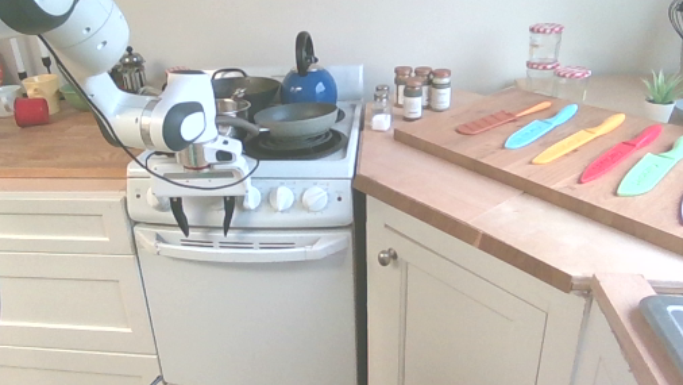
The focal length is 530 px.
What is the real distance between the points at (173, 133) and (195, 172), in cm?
17.3
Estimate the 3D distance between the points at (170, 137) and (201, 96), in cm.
11.4
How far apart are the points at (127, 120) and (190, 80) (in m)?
0.13
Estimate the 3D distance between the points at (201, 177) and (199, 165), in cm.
3.3
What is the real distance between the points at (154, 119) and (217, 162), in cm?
17.6
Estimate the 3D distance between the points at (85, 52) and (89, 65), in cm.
2.9
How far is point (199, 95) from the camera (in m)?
0.96
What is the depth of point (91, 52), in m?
0.71
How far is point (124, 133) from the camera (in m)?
0.92
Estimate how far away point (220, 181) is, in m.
1.05
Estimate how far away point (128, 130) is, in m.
0.91
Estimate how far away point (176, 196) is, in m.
1.07
